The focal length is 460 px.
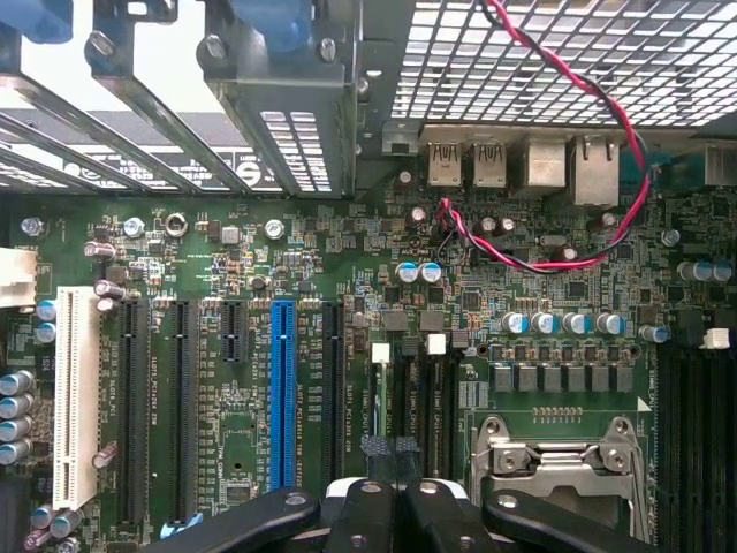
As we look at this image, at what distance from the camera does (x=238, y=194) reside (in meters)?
0.189

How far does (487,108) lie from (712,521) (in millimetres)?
201

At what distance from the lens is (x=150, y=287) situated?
0.191 meters

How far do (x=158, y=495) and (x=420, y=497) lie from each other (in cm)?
14.4

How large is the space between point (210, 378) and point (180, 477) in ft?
0.134

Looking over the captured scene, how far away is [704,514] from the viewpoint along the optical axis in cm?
19.6

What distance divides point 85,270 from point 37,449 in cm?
7.7

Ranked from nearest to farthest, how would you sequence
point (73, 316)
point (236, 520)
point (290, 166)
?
point (236, 520) < point (290, 166) < point (73, 316)

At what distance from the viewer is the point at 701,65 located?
0.116 m

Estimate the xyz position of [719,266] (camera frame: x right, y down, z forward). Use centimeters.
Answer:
(15.1, -0.6, 19.2)

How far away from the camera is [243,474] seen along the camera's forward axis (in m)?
0.191

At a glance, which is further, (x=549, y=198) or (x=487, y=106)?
(x=549, y=198)

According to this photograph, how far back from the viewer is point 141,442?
184 mm

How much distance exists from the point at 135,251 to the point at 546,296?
0.581ft

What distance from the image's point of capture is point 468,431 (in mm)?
194

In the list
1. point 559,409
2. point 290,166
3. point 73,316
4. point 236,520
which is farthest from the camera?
point 559,409

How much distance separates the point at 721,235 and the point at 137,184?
0.250m

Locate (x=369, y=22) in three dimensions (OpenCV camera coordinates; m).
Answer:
(0.000, -0.057, 0.098)

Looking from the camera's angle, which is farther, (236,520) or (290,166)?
(290,166)

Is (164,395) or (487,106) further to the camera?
(164,395)

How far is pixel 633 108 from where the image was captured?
0.476ft

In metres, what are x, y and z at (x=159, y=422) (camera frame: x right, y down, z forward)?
(-0.087, 0.059, 0.189)

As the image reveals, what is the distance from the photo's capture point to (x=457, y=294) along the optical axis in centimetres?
19.5
